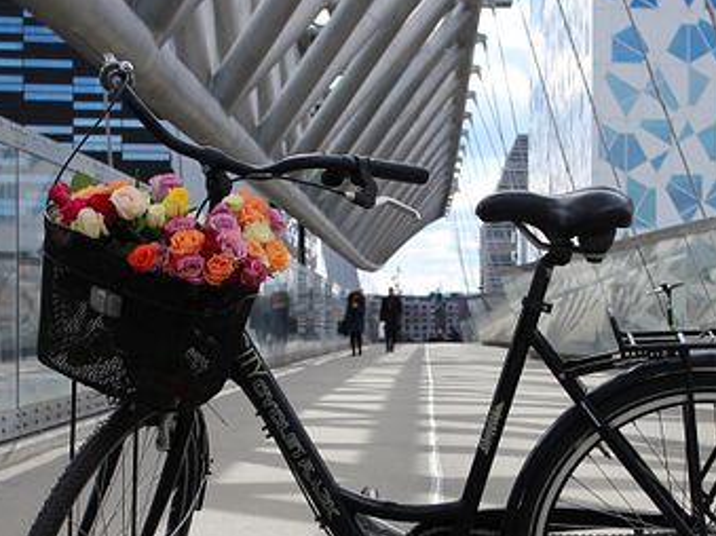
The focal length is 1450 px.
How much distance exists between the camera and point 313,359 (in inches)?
1302

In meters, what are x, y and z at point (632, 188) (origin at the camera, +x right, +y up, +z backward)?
(8.61, 2.49, -45.19)

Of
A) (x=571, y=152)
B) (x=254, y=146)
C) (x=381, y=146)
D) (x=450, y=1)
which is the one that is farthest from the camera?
(x=571, y=152)

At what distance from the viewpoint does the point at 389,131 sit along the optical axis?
33987mm

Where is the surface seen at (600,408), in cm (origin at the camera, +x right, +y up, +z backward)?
(50, -29, -296)

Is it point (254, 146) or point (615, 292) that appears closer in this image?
point (254, 146)

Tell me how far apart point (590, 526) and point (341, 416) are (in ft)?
30.1

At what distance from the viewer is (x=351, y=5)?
1674 centimetres

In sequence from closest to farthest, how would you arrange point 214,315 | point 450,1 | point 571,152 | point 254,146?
point 214,315 → point 254,146 → point 450,1 → point 571,152

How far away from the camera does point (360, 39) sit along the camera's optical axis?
788 inches

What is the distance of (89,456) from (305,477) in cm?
47

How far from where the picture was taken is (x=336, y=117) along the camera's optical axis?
75.7 ft

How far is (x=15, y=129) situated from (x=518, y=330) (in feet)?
23.3

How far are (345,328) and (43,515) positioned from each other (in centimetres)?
3407

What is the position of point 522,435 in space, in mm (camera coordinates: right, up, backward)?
(1141, -1163, -9965)

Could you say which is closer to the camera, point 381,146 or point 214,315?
point 214,315

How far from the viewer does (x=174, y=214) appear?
287 centimetres

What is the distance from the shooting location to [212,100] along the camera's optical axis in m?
14.9

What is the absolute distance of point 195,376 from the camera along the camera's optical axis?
286 centimetres

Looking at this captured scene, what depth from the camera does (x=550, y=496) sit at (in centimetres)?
298

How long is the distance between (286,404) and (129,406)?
359 mm

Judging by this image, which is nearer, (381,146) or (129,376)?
(129,376)

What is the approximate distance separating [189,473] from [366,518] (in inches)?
15.9
